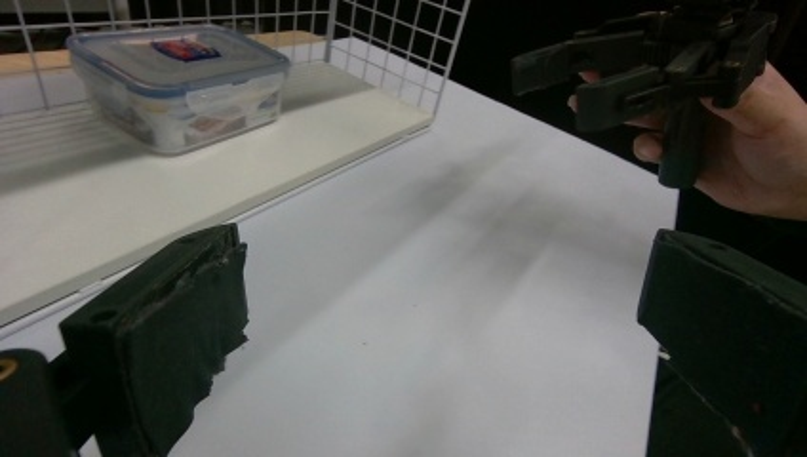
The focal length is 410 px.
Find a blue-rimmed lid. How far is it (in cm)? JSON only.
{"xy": [179, 86], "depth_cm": 24.7}
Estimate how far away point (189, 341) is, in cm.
7.0
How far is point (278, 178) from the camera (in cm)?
28.8
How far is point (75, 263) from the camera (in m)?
0.194
